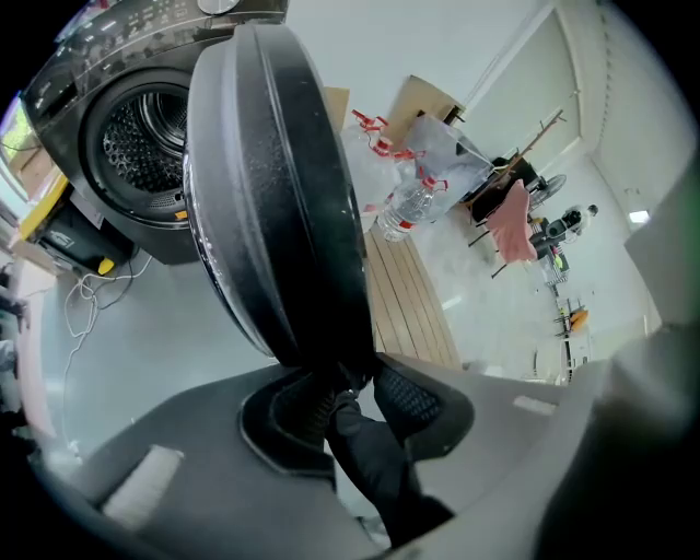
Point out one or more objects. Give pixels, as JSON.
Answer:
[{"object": "door", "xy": [272, 187]}, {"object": "drum", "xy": [142, 142]}]

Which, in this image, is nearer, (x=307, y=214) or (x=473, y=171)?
(x=307, y=214)

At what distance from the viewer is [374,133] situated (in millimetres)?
524

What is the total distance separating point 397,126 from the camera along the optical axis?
0.945 metres

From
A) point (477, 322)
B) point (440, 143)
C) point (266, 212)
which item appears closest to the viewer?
point (266, 212)

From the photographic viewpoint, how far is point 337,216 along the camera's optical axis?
6.0 centimetres

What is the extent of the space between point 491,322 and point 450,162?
2552 millimetres

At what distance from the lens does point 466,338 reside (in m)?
1.723

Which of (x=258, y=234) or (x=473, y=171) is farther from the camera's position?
(x=473, y=171)

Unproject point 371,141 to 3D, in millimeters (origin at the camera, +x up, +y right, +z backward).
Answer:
(524, 71, -535)

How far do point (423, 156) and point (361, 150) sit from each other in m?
0.652

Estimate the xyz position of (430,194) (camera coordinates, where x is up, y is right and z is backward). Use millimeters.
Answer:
(461, 433, -821)

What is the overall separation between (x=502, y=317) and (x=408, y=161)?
3.268 meters

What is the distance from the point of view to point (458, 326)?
66.24 inches

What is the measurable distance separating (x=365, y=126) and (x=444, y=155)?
0.604 metres

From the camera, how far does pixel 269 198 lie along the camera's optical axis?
0.055 metres

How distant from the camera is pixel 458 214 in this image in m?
2.037

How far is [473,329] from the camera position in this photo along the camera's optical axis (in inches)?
71.79
